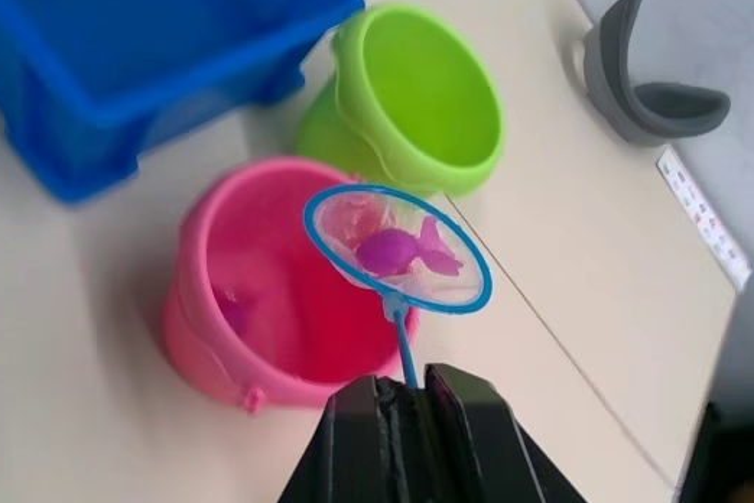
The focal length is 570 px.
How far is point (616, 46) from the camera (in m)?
0.55
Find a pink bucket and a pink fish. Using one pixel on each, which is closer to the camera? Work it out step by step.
Pink bucket: at (266, 325), depth ≈ 29.8 cm
Pink fish: at (389, 250), depth ≈ 20.7 cm
Compare the depths: 20.7 < 29.8
Answer: pink fish
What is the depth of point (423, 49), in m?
0.33
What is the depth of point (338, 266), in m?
0.20
